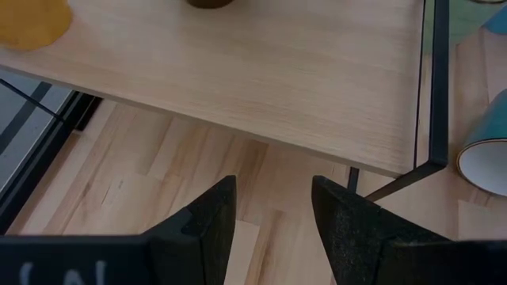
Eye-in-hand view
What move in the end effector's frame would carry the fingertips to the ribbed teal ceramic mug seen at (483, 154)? 0.260 metres to the right, 0.058 metres down, 0.184 metres forward.
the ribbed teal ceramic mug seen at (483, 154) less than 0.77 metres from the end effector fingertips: Yes.
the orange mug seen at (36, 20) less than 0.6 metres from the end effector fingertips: Yes.
